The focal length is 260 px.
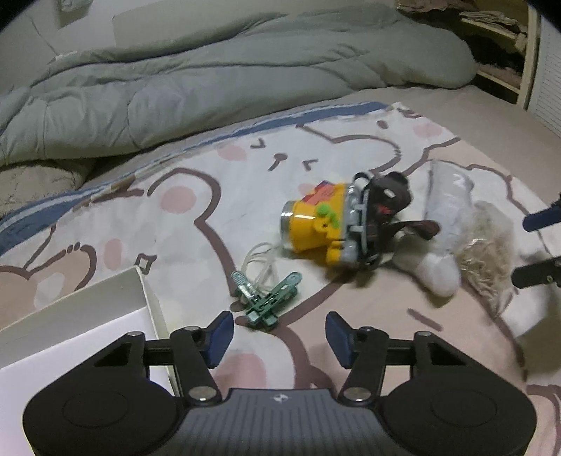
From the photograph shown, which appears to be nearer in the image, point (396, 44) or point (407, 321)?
point (407, 321)

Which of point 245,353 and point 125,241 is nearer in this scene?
point 245,353

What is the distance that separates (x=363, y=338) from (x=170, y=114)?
0.524 m

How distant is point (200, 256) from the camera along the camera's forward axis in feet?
0.838

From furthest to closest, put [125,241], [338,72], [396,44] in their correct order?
[396,44] → [338,72] → [125,241]

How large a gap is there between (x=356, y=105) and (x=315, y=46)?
0.723 feet

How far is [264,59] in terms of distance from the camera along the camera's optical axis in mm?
487

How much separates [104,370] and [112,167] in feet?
1.791

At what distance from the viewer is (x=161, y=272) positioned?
9.77 inches

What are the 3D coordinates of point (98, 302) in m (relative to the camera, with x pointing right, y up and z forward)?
(-0.165, -0.042, 0.194)

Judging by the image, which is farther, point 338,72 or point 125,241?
point 338,72

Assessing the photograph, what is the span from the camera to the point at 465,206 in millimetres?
245

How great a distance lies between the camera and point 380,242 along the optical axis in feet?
0.676

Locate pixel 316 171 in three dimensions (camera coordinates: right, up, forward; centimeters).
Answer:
(4.8, 11.0, 32.9)

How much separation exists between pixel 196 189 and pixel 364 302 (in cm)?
23.2

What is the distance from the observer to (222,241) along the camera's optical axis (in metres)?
0.264

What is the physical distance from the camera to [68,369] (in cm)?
17.1

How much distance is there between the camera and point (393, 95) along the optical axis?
23.43 inches

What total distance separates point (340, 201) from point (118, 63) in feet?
2.359

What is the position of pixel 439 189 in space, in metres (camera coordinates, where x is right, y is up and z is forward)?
(0.195, 0.082, 0.269)

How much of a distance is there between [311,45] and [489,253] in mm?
652

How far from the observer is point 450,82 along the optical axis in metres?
0.672

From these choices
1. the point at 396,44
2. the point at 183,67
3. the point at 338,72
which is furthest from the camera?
the point at 396,44
